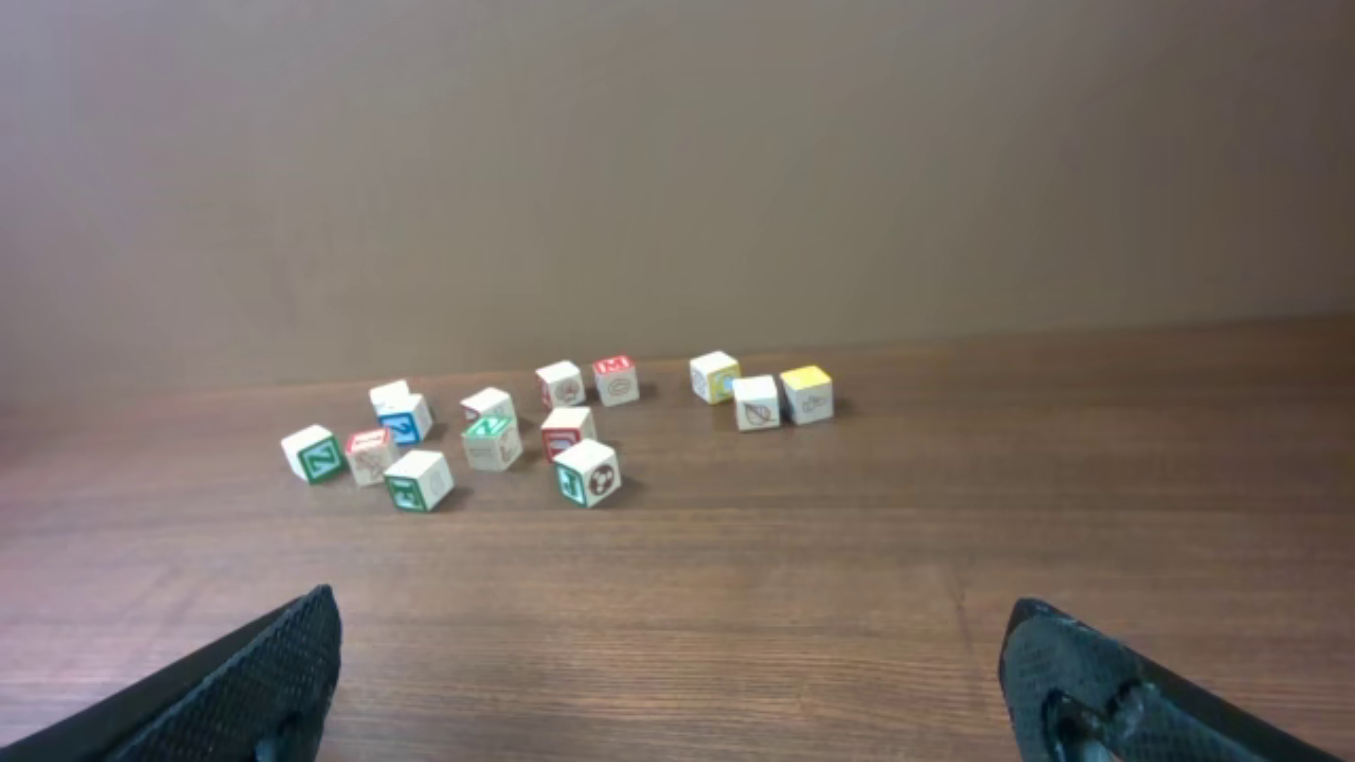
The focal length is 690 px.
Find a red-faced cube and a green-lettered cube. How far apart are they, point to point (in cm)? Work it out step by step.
Red-faced cube: at (566, 426), depth ~ 48.9 cm
Green-lettered cube: at (312, 451), depth ~ 52.1 cm
Gap across the image ~ 20.1 cm
Depth gap = 52.1 - 48.9 = 3.2 cm
Total distance = sqrt(gap across the image**2 + depth gap**2) = sqrt(20.1**2 + 3.2**2) = 20.4 cm
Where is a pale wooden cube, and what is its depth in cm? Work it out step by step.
Pixel: (585, 464)
Opposite edges: (559, 488), (615, 459)
Apparent size = sqrt((615 - 559)**2 + (488 - 459)**2) = 63 px
Real size ~ 4.3 cm
Distance from the camera = focal length * real size / apparent size = 690 * 4.3 / 63 = 47.1 cm
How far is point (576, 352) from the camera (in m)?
0.67
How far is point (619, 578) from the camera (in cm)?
38.1
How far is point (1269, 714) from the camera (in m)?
0.26
